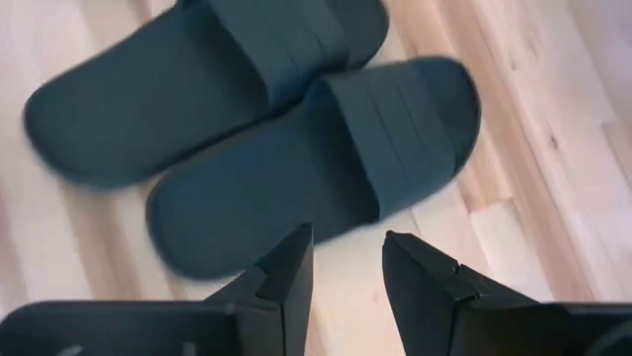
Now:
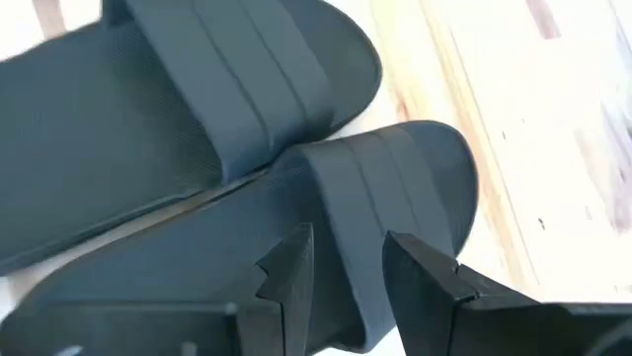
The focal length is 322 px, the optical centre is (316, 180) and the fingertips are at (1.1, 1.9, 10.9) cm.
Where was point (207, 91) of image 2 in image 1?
[256, 42]
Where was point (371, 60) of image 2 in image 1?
[380, 10]
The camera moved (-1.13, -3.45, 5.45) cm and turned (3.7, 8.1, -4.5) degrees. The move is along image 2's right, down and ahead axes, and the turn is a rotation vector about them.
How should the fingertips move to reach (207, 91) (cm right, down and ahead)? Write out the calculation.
In image 1: (256, 42)
Lens distortion: small
Corrected for the turn = (256, 42) rotated by (-3.7, -8.1, 4.5) degrees = (220, 56)
Disparity in y = 56 − 91 = -35 px
Pixels from centre = 56 − 180 = -124 px
Depth = (focal length × move down − pixels from centre × move ahead) ÷ disparity = (322 × (-3.45) − (-124) × 5.45) ÷ (-35) = (-1110.9 − (-675.8)) ÷ (-35) = -435.1 ÷ (-35) = 12.4 cm
Right of the camera = (x − centre x) × depth ÷ focal length = (207 − 316) × 12.4 ÷ 322 = -4.2 cm
Down from the camera = (y − centre y) × depth ÷ focal length = (91 − 180) × 12.4 ÷ 322 = -3.4 cm
Offset = (right, down, depth) − fingertips = (-4.2, -3.4, 12.4) − (1.1, 1.9, 10.9) = (-5.3, -5.3, 1.5) cm
Between the fingers? no
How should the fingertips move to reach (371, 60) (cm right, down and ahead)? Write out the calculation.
In image 1: (380, 10)
Lens distortion: small
Corrected for the turn = (380, 10) rotated by (-3.7, -8.1, 4.5) degrees = (344, 42)
Disparity in x = 344 − 371 = -27 px
Pixels from centre = 344 − 316 = 28 px
Depth = (focal length × move right − pixels from centre × move ahead) ÷ disparity = (322 × (-1.13) − 28 × 5.45) ÷ (-27) = (-363.86 − 152.6) ÷ (-27) = -516.46 ÷ (-27) = 19.1 cm
Right of the camera = (x − centre x) × depth ÷ focal length = (371 − 316) × 19.1 ÷ 322 = 3.3 cm
Down from the camera = (y − centre y) × depth ÷ focal length = (60 − 180) × 19.1 ÷ 322 = -7.1 cm
Offset = (right, down, depth) − fingertips = (3.3, -7.1, 19.1) − (1.1, 1.9, 10.9) = (2.2, -9.0, 8.2) cm
Between the fingers? no
